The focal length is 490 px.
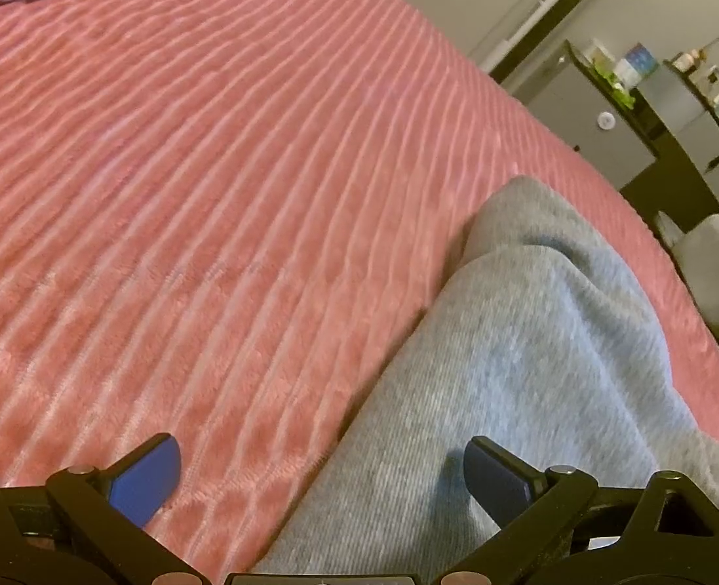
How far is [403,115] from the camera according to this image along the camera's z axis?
339mm

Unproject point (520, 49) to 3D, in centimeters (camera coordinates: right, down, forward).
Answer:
(52.4, -78.0, 137.8)

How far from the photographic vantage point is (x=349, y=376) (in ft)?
0.660

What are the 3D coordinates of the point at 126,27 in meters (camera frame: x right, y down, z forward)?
(-0.133, -0.159, 0.235)

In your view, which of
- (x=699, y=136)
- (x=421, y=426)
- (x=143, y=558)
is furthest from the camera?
(x=699, y=136)

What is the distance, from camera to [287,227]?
21.9 cm

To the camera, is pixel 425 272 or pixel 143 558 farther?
pixel 425 272

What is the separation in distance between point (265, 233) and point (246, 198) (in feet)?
0.065

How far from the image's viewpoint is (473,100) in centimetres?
42.9

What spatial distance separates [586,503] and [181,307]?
14.5 centimetres

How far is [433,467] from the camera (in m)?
0.156

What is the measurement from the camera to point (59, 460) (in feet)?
0.393

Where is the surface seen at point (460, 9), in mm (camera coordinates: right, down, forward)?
(390, -1050, 1577)

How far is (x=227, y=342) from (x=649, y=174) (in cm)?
154.9

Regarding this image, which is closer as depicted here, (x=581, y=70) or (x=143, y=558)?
(x=143, y=558)

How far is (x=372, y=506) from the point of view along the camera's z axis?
0.143 metres

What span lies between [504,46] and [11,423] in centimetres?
162.2

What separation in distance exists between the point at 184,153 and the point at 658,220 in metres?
1.593

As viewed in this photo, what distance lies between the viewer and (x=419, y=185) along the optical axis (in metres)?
0.302

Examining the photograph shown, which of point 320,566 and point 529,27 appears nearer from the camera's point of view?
point 320,566

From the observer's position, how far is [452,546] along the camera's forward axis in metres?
0.145

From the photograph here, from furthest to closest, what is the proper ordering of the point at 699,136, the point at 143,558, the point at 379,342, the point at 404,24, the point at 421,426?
1. the point at 699,136
2. the point at 404,24
3. the point at 379,342
4. the point at 421,426
5. the point at 143,558

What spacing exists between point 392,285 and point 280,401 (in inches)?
3.56
